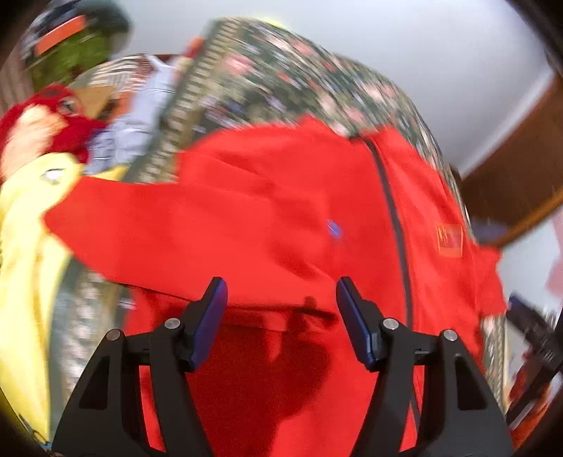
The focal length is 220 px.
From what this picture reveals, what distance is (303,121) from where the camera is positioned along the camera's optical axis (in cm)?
34.3

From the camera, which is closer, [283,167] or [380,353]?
[380,353]

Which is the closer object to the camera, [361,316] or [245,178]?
[361,316]

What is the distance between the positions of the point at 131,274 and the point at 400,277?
26.3 cm

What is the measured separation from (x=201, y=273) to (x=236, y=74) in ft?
1.00

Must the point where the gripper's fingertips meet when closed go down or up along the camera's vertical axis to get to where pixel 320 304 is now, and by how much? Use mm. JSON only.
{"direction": "down", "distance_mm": 32}

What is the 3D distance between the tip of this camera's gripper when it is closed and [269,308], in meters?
0.05

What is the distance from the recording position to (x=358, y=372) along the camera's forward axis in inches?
6.09

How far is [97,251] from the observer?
0.14 meters

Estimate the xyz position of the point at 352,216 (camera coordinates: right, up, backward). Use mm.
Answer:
(81, 13, -239)

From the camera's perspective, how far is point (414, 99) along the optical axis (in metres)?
1.09

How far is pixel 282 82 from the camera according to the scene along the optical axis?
313mm

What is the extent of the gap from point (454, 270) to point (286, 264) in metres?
0.24

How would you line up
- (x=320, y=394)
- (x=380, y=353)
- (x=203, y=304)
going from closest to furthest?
(x=380, y=353)
(x=203, y=304)
(x=320, y=394)

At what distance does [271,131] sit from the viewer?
28.8 centimetres

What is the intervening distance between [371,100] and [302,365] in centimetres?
52.8

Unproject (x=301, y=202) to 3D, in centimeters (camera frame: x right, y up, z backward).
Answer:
(2.3, 2.9, -24.8)

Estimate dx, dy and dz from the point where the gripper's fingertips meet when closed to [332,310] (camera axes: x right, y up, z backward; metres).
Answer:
(0.044, -0.037, -0.043)

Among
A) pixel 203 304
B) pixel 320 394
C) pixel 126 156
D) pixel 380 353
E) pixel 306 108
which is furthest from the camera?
pixel 306 108

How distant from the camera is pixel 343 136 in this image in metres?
0.36

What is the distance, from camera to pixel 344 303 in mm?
98

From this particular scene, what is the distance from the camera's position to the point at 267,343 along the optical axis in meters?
0.16

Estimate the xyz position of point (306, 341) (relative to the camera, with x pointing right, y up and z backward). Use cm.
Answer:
(2.1, -10.0, -16.8)

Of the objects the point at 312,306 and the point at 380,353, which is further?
the point at 312,306

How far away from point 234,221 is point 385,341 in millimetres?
178

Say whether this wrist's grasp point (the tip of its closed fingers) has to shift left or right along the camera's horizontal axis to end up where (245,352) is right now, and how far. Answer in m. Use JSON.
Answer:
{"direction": "left", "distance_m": 0.029}

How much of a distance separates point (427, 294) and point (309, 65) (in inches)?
18.03
